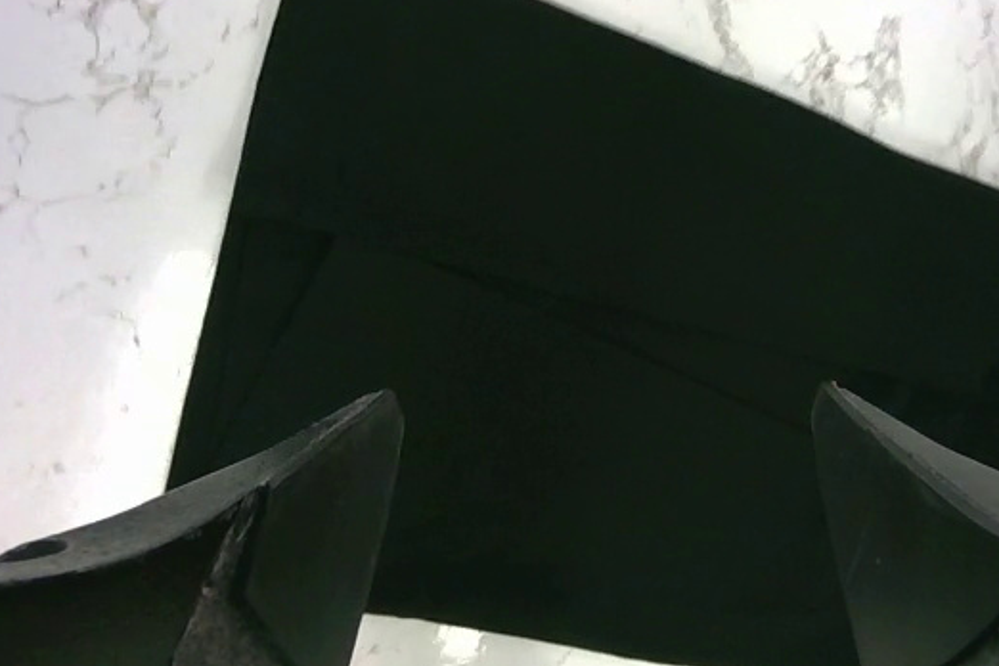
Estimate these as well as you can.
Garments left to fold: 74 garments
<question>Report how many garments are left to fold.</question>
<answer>There are 74 garments left to fold.</answer>
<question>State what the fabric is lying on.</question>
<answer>The fabric is lying on a shiny white surface with a marbled look.</answer>
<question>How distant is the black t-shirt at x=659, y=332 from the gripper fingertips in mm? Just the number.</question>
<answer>199</answer>
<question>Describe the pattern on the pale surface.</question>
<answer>Grey marble-like veining</answer>
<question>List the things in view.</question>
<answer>A piece of dark folded fabric and two dark gripper fingers are in view above a pale surface.</answer>
